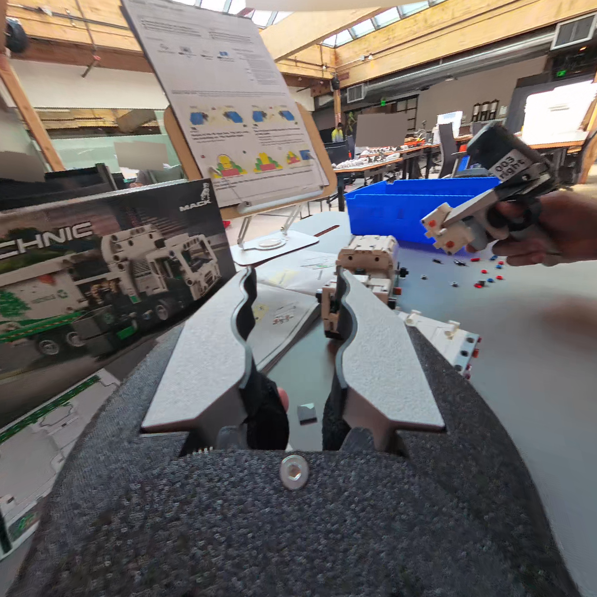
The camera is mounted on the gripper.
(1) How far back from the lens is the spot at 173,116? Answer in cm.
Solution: 45.8 cm
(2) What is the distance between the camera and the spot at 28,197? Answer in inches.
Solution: 33.2 in
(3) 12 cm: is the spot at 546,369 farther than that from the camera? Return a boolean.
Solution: True
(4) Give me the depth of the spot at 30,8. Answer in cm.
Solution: 403.6 cm
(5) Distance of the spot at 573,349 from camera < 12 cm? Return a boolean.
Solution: False
